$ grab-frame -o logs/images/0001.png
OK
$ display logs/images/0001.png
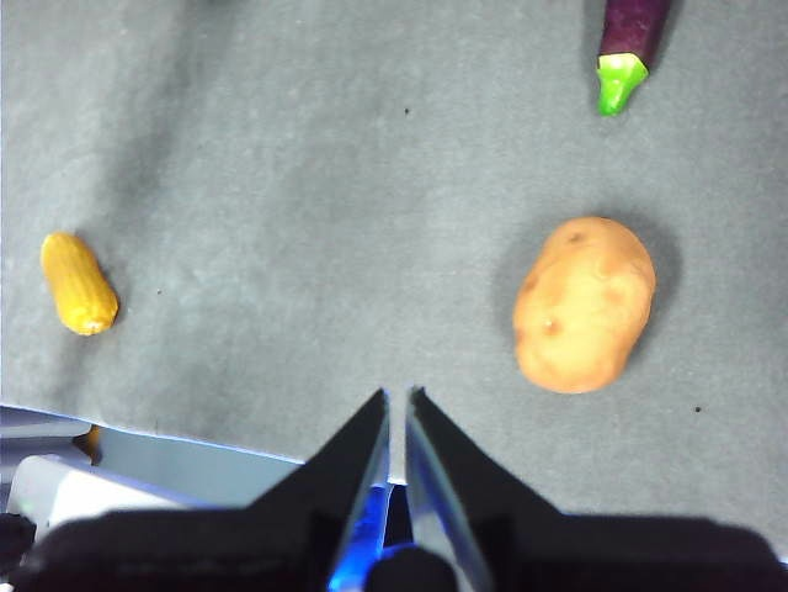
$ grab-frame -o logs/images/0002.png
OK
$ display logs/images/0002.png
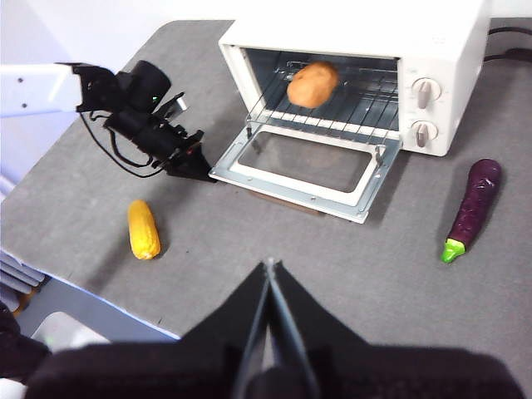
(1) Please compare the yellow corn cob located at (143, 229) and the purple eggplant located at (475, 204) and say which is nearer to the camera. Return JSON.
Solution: {"value": "purple eggplant"}
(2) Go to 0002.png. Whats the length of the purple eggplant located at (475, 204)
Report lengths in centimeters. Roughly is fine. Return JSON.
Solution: {"value_cm": 15}
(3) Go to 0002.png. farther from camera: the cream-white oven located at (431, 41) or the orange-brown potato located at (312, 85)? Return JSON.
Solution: {"value": "orange-brown potato"}
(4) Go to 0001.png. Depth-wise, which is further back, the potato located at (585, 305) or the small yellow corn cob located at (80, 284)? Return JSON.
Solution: {"value": "small yellow corn cob"}
